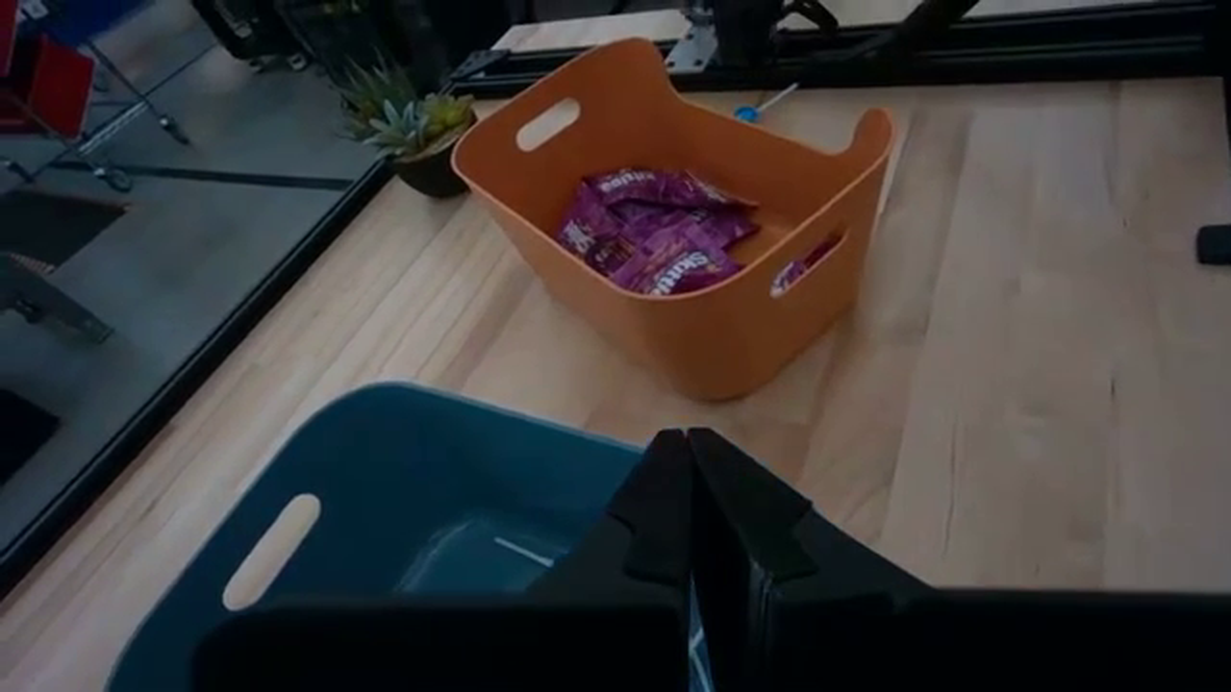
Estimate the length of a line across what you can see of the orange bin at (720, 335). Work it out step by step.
True span: about 29.1 cm
Edges: (454, 155), (859, 275)
Span in the image = sqrt((859 - 454)^2 + (275 - 155)^2) = 422 px
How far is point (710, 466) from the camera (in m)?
0.088
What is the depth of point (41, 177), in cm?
346.1
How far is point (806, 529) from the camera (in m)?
0.069
